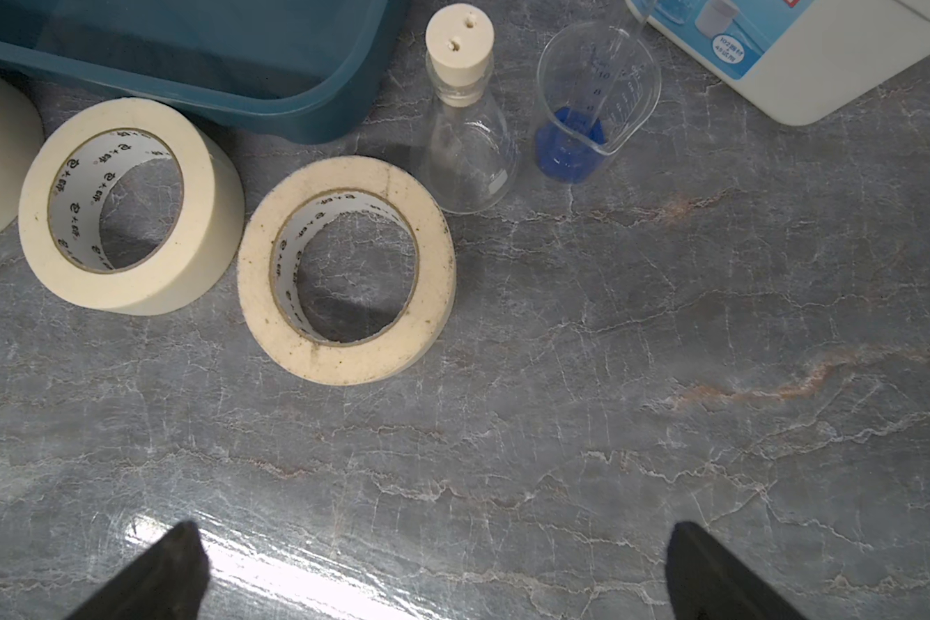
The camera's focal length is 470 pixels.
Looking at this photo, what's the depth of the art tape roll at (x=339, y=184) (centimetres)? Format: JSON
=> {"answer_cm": 26.0}
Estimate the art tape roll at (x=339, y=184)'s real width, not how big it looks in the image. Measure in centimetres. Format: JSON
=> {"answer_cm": 11.8}
